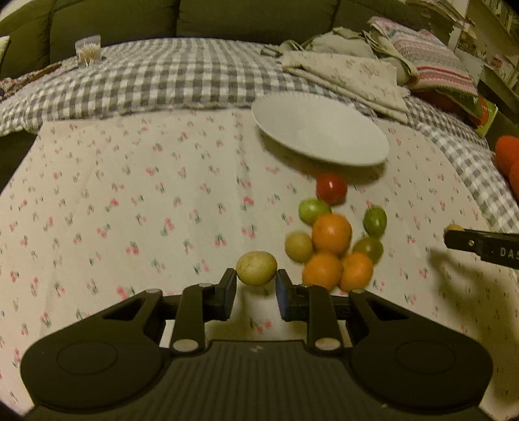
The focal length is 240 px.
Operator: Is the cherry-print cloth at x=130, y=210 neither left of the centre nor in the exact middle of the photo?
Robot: no
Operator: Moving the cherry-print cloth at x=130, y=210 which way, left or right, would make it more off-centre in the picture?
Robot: left
